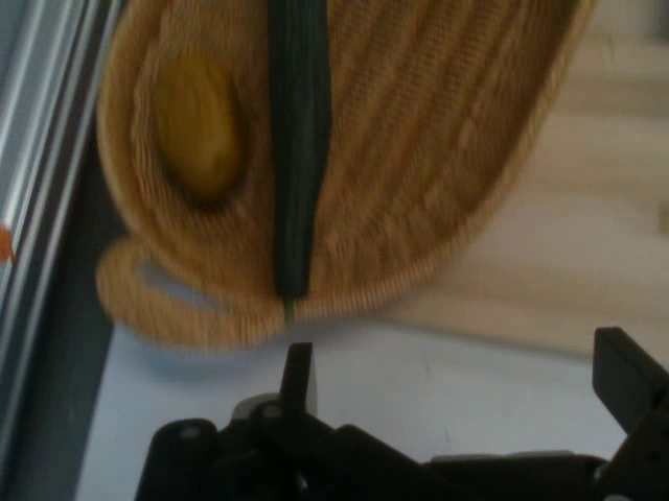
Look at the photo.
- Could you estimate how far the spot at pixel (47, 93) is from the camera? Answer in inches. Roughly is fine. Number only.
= 19
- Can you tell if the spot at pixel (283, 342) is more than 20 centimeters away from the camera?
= yep
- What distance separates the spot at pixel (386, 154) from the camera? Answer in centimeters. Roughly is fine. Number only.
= 40
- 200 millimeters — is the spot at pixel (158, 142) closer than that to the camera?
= nope
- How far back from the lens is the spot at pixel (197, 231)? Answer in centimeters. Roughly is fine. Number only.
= 41
